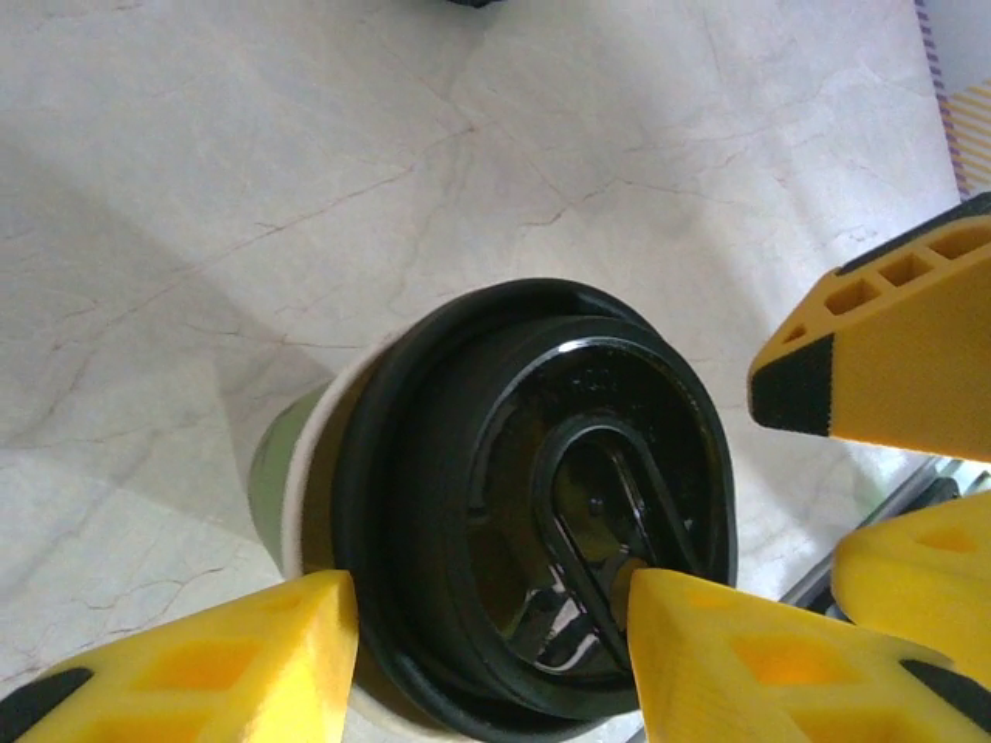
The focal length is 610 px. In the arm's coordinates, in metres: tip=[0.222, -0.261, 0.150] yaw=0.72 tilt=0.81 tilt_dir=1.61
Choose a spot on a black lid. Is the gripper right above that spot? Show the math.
Black lid: at (536, 502)
Going straight down, the gripper lands at: (489, 602)
Offset right in the image: about 0.010 m
Offset up in the image: about 0.016 m
Image right, in the arm's axes = (cos(yaw), sin(yaw)) = (cos(0.72), sin(0.72)) = (0.752, 0.659)
Image up, in the arm's axes = (-sin(yaw), cos(yaw)) = (-0.659, 0.752)
Move = offset right * image right + offset up * image up = 0.010 * (0.752, 0.659) + 0.016 * (-0.659, 0.752) = (-0.003, 0.019) m
New position = tip + move = (0.222, -0.261) + (-0.003, 0.019) = (0.219, -0.242) m
Length of the move = sqrt((-0.003)^2 + 0.019^2) = 0.019 m
Lined up (within 0.02 m)? 0.019 < 0.02, so yes
